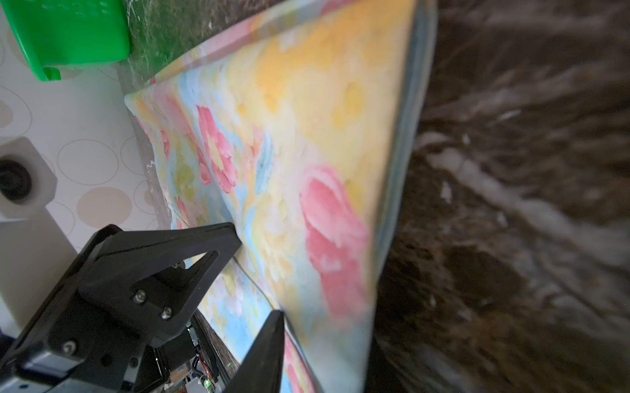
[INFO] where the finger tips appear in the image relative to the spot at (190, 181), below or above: below
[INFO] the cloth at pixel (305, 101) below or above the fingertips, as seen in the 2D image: above
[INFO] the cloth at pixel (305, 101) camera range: 61 millimeters
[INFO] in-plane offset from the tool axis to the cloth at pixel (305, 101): left: 2 millimeters; up: 82 millimeters
